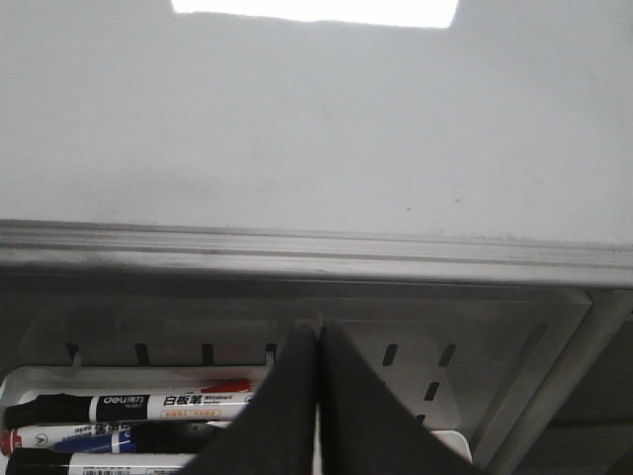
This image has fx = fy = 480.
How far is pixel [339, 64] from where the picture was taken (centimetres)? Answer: approximately 22.3 cm
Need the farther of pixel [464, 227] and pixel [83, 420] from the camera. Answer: pixel [83, 420]
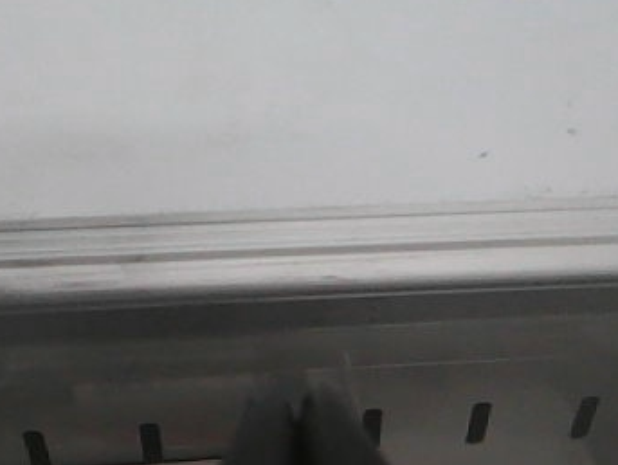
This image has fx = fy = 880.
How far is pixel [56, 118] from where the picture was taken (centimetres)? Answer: approximately 21.4 cm
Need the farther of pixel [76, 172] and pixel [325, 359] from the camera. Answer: pixel [325, 359]
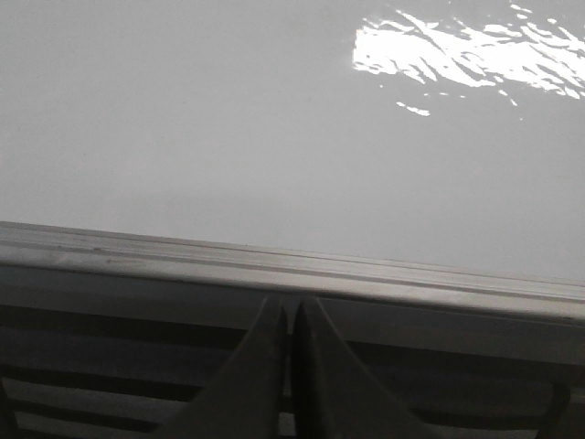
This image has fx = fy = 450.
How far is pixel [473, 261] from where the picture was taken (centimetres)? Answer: approximately 21.6 cm
